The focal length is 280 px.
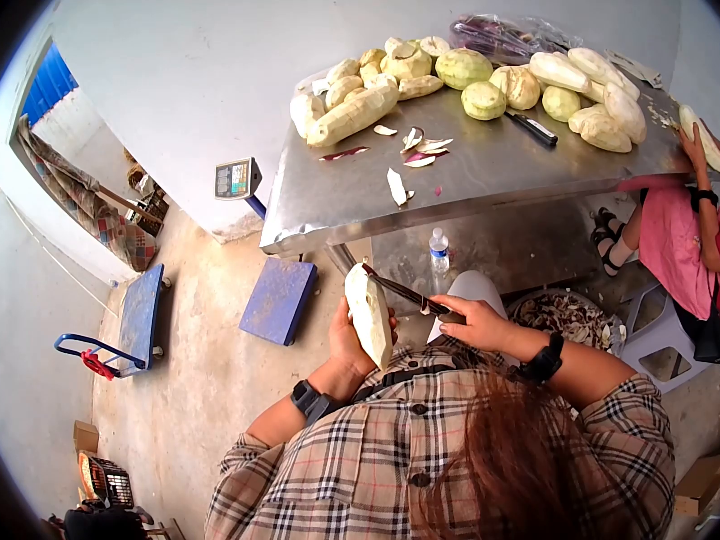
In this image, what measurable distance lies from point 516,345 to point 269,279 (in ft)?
3.95

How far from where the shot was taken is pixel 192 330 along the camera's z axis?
1.46 m

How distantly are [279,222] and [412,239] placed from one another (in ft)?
2.42

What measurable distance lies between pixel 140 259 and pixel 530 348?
9.314 feet

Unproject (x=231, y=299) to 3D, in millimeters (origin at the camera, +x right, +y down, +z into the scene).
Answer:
(-738, 165, 1463)

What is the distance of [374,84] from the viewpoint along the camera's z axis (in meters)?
0.56

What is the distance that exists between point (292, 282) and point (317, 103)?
0.87 metres

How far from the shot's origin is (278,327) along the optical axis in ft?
3.84

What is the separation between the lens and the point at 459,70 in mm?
482

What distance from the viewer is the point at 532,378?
0.31 metres

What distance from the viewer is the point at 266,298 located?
4.144 ft

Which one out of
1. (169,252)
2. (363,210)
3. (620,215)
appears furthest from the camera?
(169,252)

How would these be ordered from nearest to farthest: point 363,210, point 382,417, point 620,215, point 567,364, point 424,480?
point 424,480 < point 382,417 < point 567,364 < point 363,210 < point 620,215

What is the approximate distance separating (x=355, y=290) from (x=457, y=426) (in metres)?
0.25

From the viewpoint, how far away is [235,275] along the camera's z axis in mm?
1548

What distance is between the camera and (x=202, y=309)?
5.033 feet

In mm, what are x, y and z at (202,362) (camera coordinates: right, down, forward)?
(-905, 521, 1327)

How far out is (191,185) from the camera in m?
1.35

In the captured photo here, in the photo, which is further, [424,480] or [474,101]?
[474,101]

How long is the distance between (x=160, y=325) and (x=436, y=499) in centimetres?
214.0

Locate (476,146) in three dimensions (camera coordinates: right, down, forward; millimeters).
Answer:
(205, -221, 426)

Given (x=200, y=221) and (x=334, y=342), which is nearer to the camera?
(x=334, y=342)

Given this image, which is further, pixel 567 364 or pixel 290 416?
pixel 290 416
